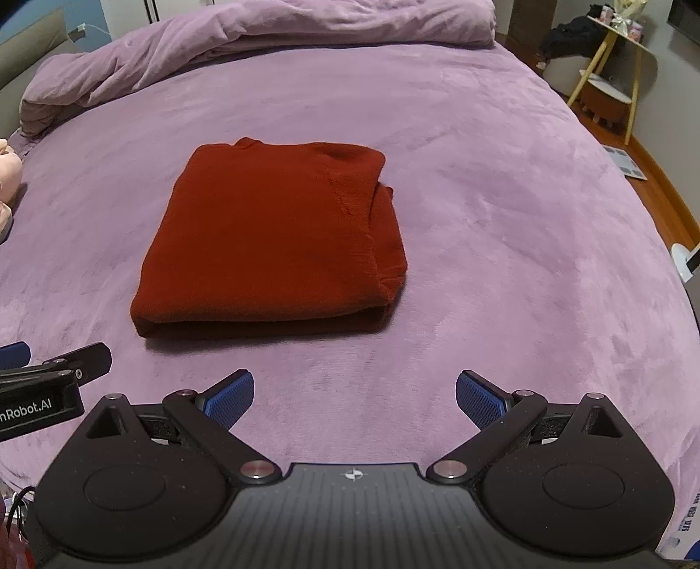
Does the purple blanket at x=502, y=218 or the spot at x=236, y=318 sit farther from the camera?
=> The purple blanket at x=502, y=218
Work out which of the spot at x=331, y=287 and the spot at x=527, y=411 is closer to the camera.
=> The spot at x=527, y=411
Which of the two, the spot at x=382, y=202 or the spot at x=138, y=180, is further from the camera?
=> The spot at x=138, y=180
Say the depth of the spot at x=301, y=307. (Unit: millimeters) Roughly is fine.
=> About 246 mm
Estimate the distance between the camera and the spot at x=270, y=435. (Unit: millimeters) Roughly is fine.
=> About 223 mm
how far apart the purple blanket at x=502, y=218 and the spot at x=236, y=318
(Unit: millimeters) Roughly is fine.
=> About 291 mm
